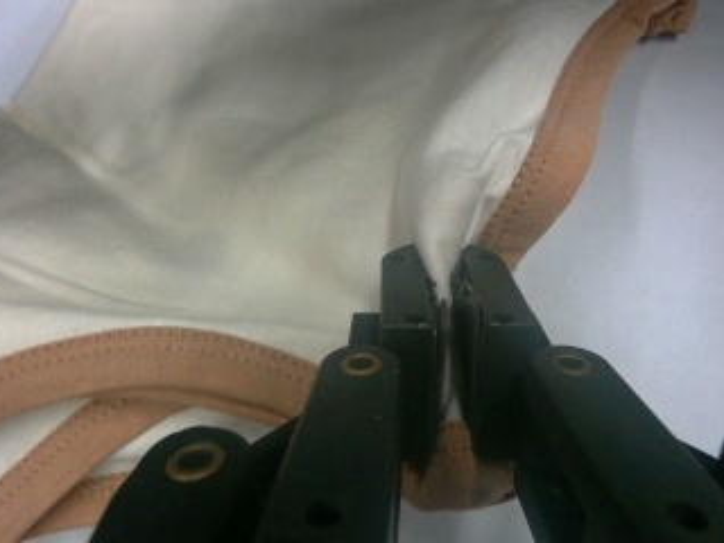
The camera is separated from the cloth at [252, 148] by 169 mm.
The point at [349, 412] lies at a distance from the point at [356, 270] of about 74 mm.
The picture puts the point at [207, 272] at a depth of 149 mm.
Depth comparison of the point at [356, 270] and the point at [412, 114]: the farther is the point at [412, 114].
